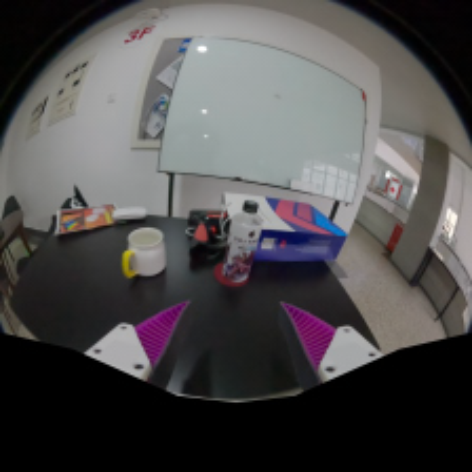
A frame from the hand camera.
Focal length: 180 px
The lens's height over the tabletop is 30.4 centimetres.
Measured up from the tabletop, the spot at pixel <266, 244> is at 5.5 centimetres.
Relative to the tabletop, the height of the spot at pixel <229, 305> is 0.0 centimetres.
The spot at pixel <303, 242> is 7.2 centimetres above the tabletop.
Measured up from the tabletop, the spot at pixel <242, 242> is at 11.8 centimetres.
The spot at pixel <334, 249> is 5.4 centimetres above the tabletop.
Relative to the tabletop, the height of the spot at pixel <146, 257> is 5.9 centimetres.
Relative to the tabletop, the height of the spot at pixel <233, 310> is 0.0 centimetres.
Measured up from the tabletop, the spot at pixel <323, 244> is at 7.2 centimetres.
